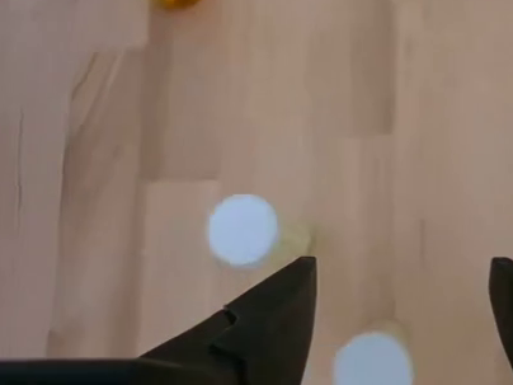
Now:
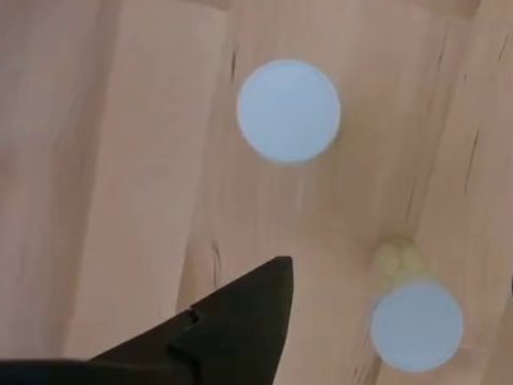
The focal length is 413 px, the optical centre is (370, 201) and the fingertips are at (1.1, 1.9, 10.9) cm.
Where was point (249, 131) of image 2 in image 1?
[218, 248]
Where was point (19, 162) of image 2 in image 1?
[86, 322]
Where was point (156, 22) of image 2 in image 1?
[171, 201]
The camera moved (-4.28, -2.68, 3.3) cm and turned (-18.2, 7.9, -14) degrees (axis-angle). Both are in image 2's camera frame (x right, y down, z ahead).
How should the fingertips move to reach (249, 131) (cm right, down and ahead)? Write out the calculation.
In image 1: (218, 248)
Lens distortion: small
With the camera's turn undone = (218, 248) rotated by (18.2, -7.9, 14) degrees = (153, 65)
Parallax in x = 153 - 249 = -96 px
Pixels from centre = 153 - 370 = -217 px
Depth = (focal length * move right - pixels from centre * move ahead) / parallax = (413 * (-4.28) - (-217) * 3.3) / (-96) = (-1767.64 - (-716.1)) / (-96) = -1051.54 / (-96) = 11.0 cm
Right of the camera = (x - centre x) * depth / focal length = (249 - 370) * 11.0 / 413 = -3.2 cm
Down from the camera = (y - centre y) * depth / focal length = (131 - 201) * 11.0 / 413 = -1.9 cm
From the fingertips = (right, down, depth) - fingertips = (-3.2, -1.9, 11.0) - (1.1, 1.9, 10.9) = (-4.3, -3.8, 0.1) cm
Is that point where the fingertips would close? no
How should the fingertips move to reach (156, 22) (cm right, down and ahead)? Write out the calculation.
In image 1: (171, 201)
Lens distortion: small
With the camera's turn undone = (171, 201) rotated by (18.2, -7.9, 14) degrees = (101, -5)
Parallax in x = 101 - 156 = -55 px
Pixels from centre = 101 - 370 = -269 px
Depth = (focal length * move right - pixels from centre * move ahead) / parallax = (413 * (-4.28) - (-269) * 3.3) / (-55) = (-1767.64 - (-887.7)) / (-55) = -879.94 / (-55) = 16.0 cm
Right of the camera = (x - centre x) * depth / focal length = (156 - 370) * 16.0 / 413 = -8.3 cm
Down from the camera = (y - centre y) * depth / focal length = (22 - 201) * 16.0 / 413 = -6.9 cm
From the fingertips = (right, down, depth) - fingertips = (-8.3, -6.9, 16.0) - (1.1, 1.9, 10.9) = (-9.4, -8.8, 5.1) cm
Is that point where the fingertips would close? no
